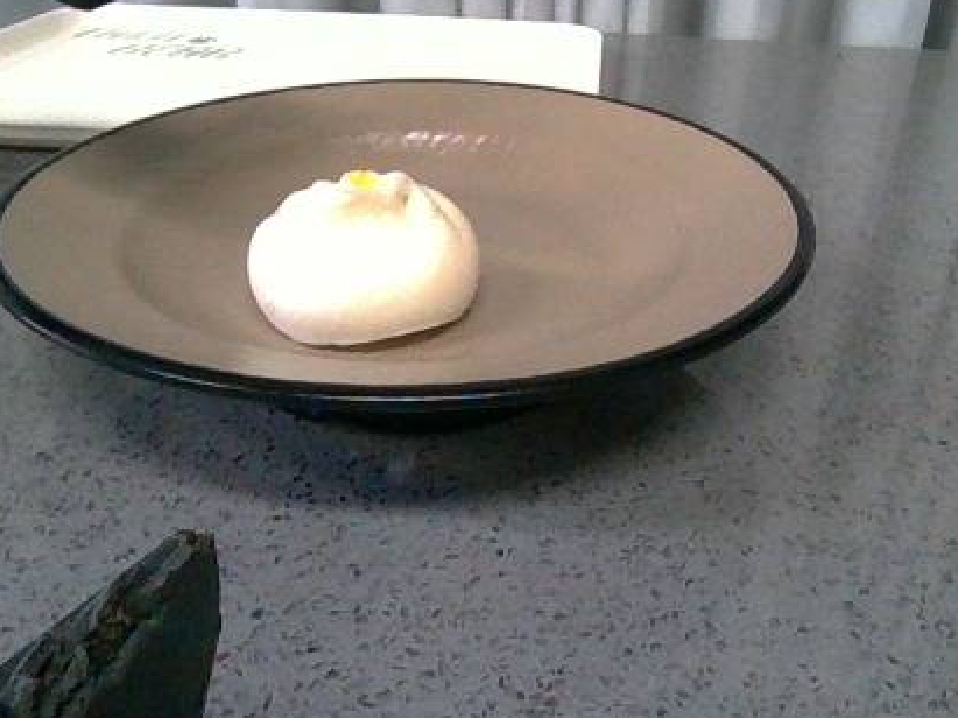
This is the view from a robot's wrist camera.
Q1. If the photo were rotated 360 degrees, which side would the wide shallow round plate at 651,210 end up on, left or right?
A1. right

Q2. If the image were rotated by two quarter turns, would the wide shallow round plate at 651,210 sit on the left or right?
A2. left

